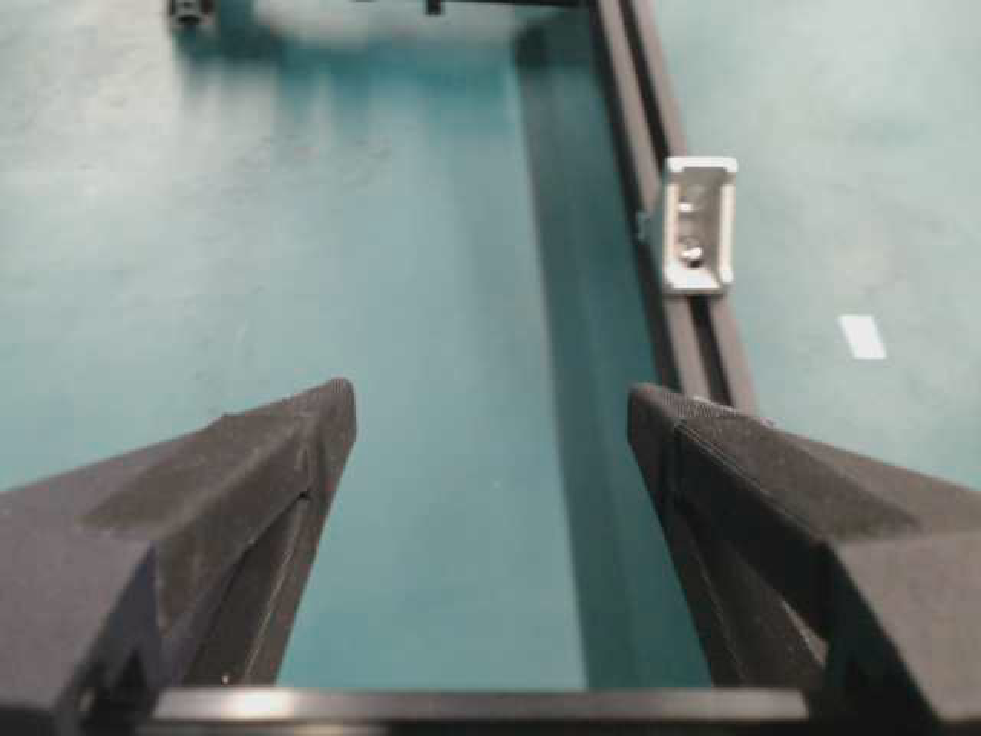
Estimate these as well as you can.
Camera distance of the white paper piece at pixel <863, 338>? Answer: 12.6 in
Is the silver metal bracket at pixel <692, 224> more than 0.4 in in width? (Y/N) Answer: Y
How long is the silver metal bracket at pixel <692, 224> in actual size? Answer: 1.5 in
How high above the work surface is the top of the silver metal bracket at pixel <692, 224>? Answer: 2.5 in
